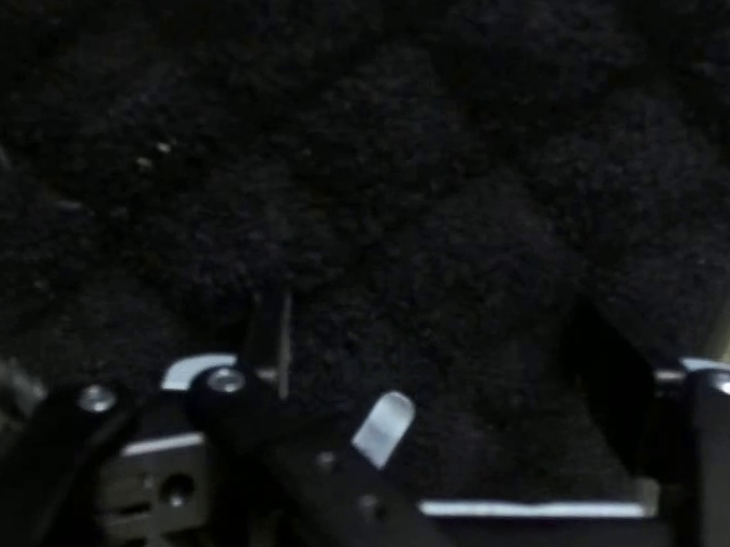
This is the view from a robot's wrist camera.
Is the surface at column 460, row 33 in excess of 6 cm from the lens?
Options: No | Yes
Yes
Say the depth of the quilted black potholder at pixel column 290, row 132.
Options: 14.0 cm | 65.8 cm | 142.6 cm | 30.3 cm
14.0 cm
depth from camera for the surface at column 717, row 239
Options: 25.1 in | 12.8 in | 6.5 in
6.5 in
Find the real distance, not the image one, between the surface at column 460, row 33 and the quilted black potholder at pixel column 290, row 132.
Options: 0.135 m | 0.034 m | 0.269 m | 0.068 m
0.034 m
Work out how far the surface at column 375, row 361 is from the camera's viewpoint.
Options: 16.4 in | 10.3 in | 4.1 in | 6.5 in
6.5 in
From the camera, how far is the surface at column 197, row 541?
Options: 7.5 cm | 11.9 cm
11.9 cm
